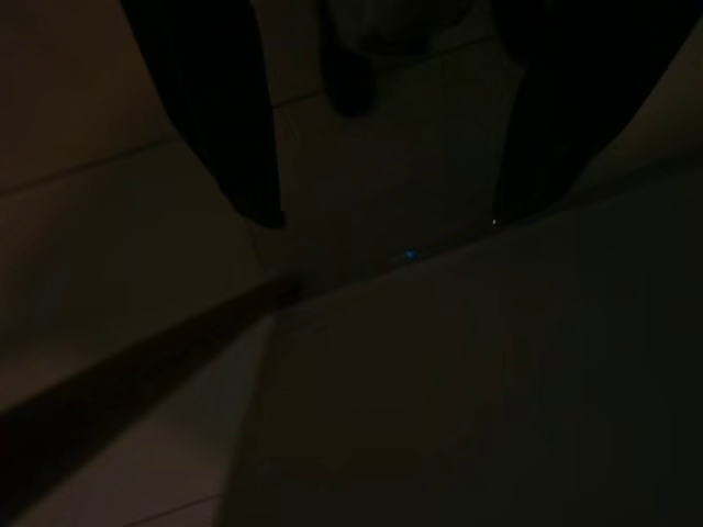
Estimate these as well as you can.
Prompt: For this photo, is the spot at pixel column 348, row 115 or the spot at pixel column 166, row 500 closer to the camera?
Response: The spot at pixel column 348, row 115

Prompt: Estimate depth: the spot at pixel column 181, row 509. Report lengths in centimeters.
Response: About 76.1 centimetres

Prompt: Report the depth value at the spot at pixel column 250, row 235. Report lengths in centimeters.
Response: About 66.3 centimetres

Prompt: In three-dimensional space, how far apart are the spot at pixel column 348, row 115 and the spot at pixel column 181, row 509? Report lengths in centimeters.
Response: About 72.3 centimetres

Prompt: How far does the spot at pixel column 166, row 500 sit from the spot at pixel column 250, row 235? Report lengths in centimeters.
Response: About 49.5 centimetres

